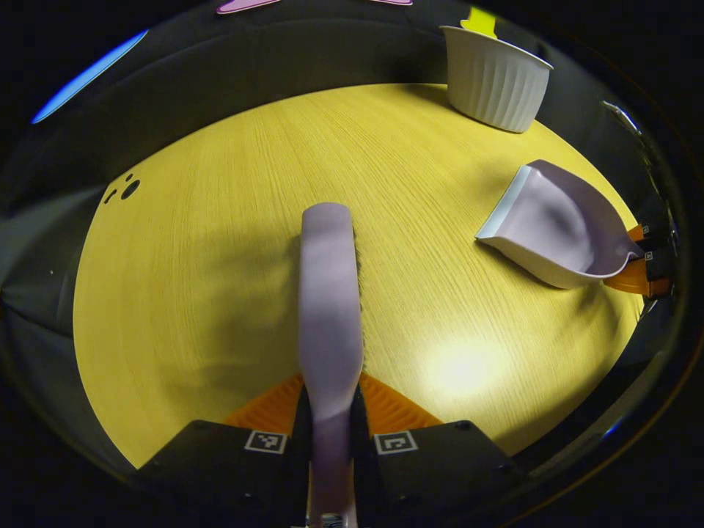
- camera-to-yellow wood-grain counter at pixel (211,279) distance: 183 mm.
- pixel (361,436) distance from viewpoint: 73 mm.
- Distance (the yellow wood-grain counter at pixel (211,279), pixel (361,436)): 185 mm.
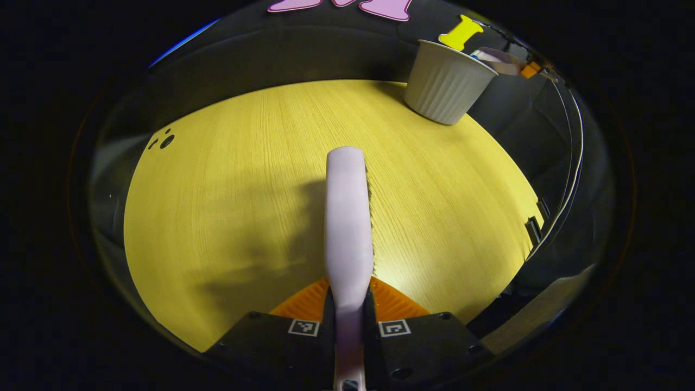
- camera-to-yellow desktop at pixel (228,206) distance: 179 mm.
- the ribbed white garbage bin at pixel (447,81) distance from viewpoint: 219 mm.
- Distance (pixel (282,299), the ribbed white garbage bin at pixel (447,81)): 468 mm.
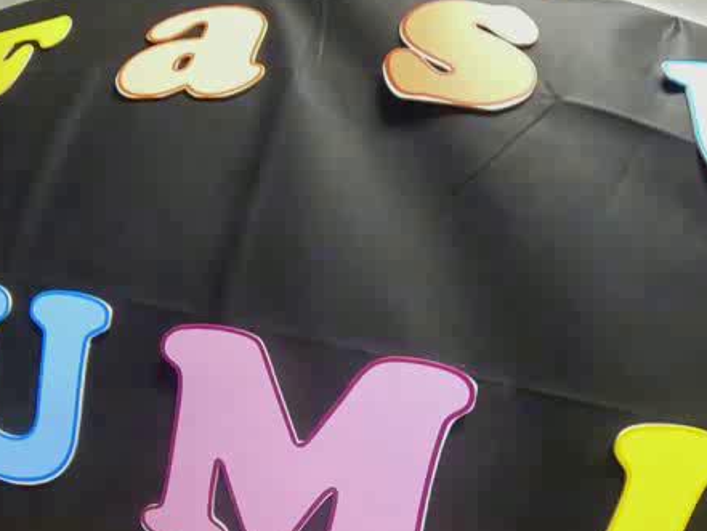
- camera-to-pixel (613,499) distance: 413 mm.
- pixel (517,427) distance from viewpoint: 439 mm.
- Distance (pixel (702,279), pixel (422,384)): 332 mm.
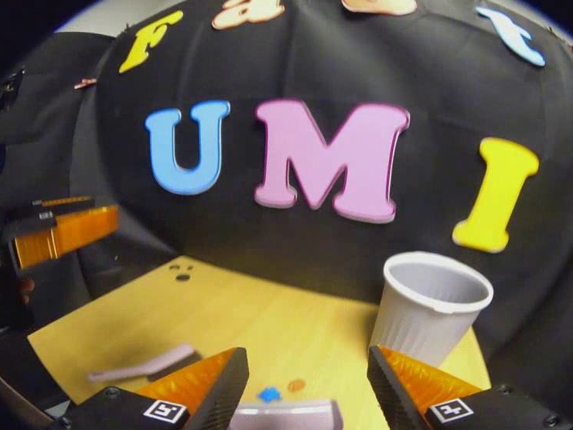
- camera-to-pale lilac dustpan at pixel (286,429) distance: 264 mm.
- the brownish scrap at pixel (296,385) distance from viewpoint: 374 mm.
- Distance (the brownish scrap at pixel (296,385), the wooden desktop at pixel (245,322)): 248 mm.
